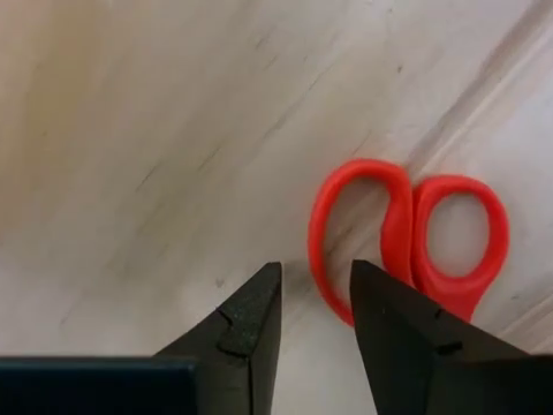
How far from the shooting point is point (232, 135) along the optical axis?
0.101 m

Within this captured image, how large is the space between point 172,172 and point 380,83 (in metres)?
0.061

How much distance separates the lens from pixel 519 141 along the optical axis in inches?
4.01

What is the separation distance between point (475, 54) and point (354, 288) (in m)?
0.069

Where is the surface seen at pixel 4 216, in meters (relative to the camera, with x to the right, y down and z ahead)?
(-0.078, 0.003, 0.108)

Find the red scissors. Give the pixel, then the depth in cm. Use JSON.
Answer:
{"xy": [409, 238], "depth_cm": 10.4}

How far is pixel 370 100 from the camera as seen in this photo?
9.9 cm

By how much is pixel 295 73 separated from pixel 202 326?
0.066 metres

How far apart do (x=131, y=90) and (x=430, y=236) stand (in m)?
0.093

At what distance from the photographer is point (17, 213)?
107mm

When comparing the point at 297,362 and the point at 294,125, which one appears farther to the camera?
the point at 297,362

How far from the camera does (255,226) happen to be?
0.109 m

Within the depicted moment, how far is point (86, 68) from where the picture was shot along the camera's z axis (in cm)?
9.6

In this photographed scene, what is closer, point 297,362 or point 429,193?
point 429,193

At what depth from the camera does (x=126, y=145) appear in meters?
0.102

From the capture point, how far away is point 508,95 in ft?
0.323

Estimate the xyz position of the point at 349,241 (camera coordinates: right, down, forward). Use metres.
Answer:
(0.022, 0.010, 0.110)
